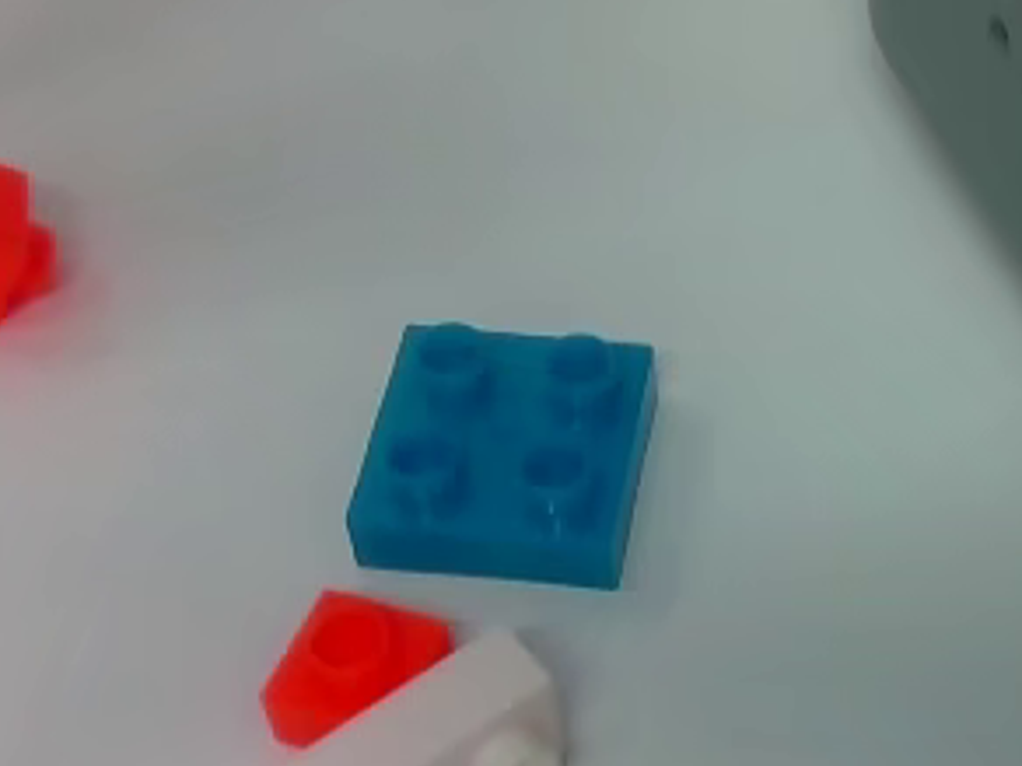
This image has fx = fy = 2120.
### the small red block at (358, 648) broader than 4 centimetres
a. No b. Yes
a

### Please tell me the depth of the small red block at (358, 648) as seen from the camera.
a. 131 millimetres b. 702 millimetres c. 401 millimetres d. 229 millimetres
d

